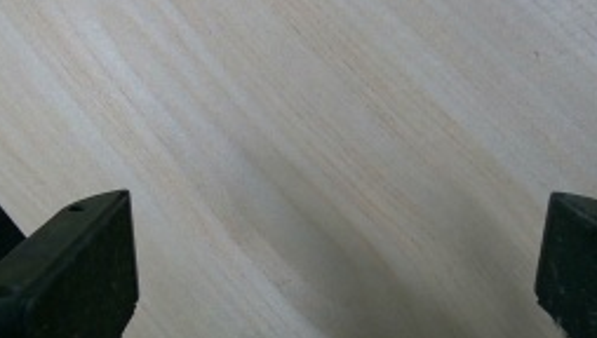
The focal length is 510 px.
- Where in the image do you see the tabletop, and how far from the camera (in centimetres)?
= x=405, y=55, 13 centimeters
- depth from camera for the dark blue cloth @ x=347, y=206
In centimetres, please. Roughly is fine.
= No dark blue cloth in view
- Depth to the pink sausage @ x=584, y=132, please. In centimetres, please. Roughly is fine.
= No pink sausage visible
